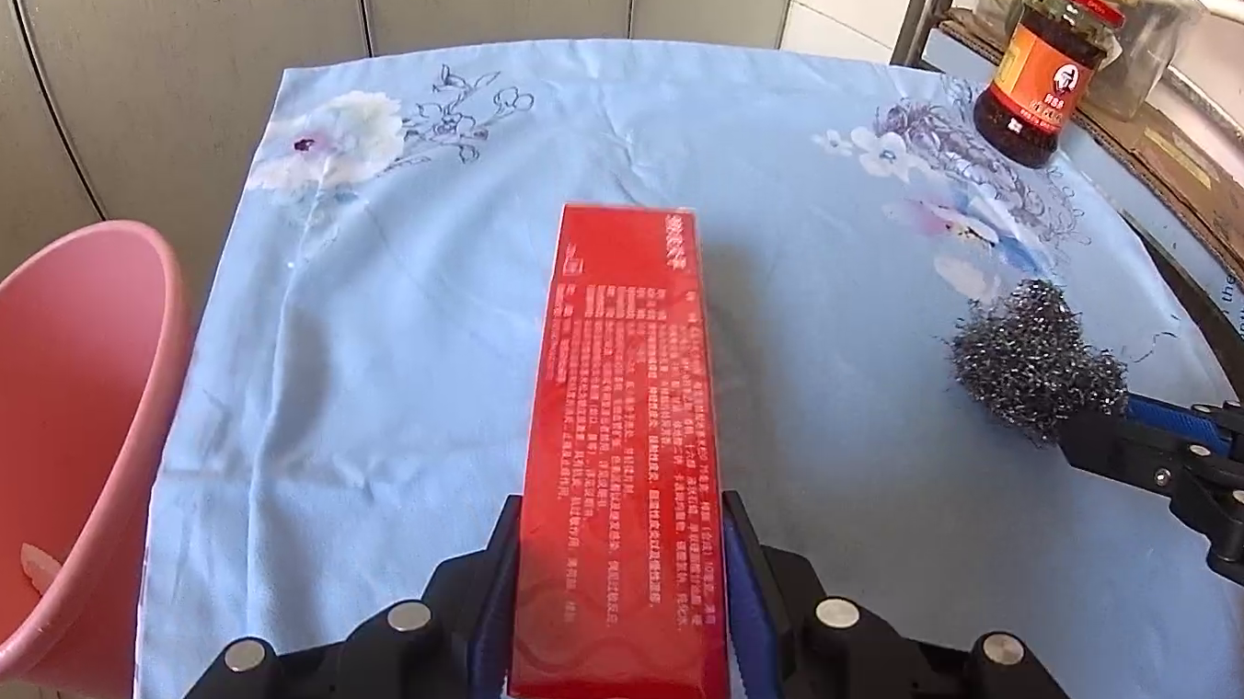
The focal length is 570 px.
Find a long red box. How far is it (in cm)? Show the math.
Pixel: (625, 442)
Endpoints: (526, 455), (716, 459)
Span in the image = √((716 − 526)² + (459 − 455)²) = 190 px
Actual span ≈ 4.0 cm
Distance from the camera = focal length × actual span ÷ span in the image = 570 × 4.0 ÷ 190 = 12.0 cm
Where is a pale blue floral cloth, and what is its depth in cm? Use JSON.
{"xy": [409, 331], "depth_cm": 17.4}
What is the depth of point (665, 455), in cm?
11.8
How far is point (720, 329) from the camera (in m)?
0.186
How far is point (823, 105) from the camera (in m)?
0.286
